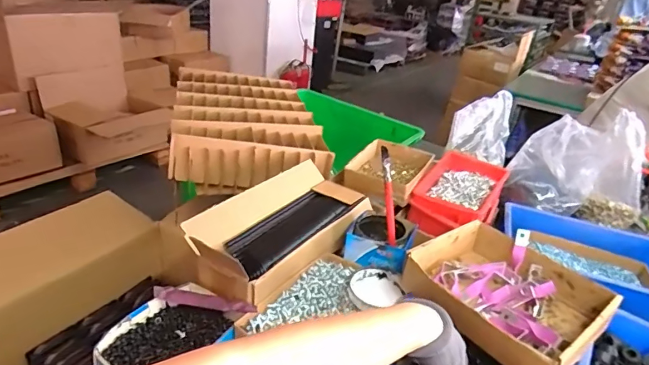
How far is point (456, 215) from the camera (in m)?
0.856
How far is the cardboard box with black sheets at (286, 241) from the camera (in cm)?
71.3
